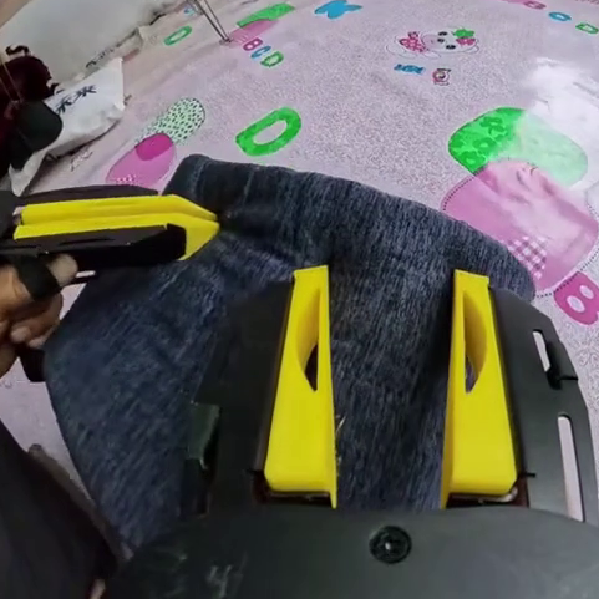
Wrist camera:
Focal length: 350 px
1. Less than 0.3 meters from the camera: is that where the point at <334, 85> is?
no
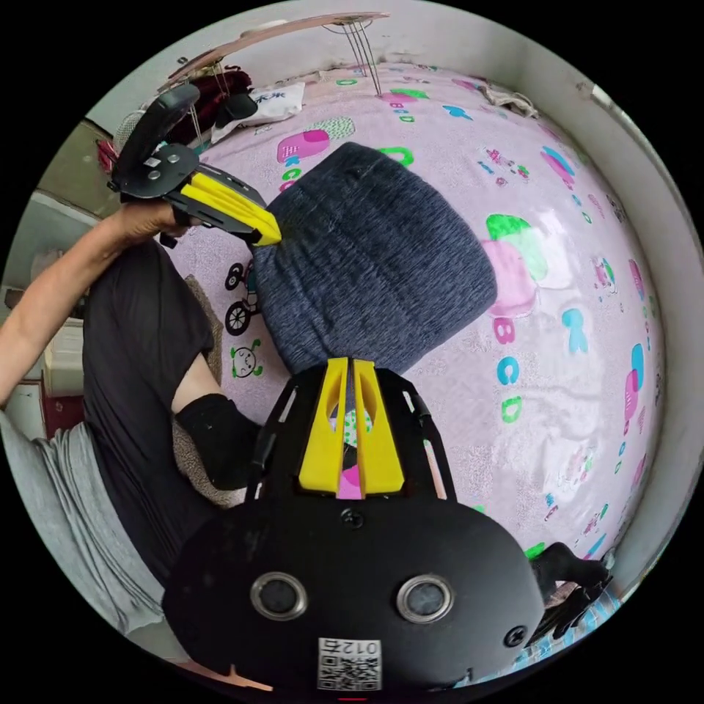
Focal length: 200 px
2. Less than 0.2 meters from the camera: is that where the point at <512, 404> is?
no
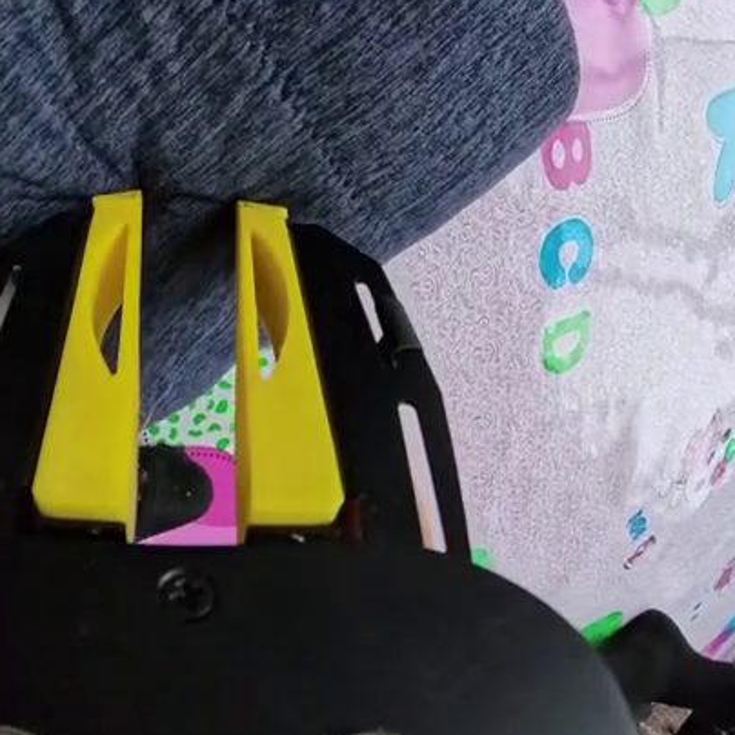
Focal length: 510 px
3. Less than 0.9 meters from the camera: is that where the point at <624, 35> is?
yes
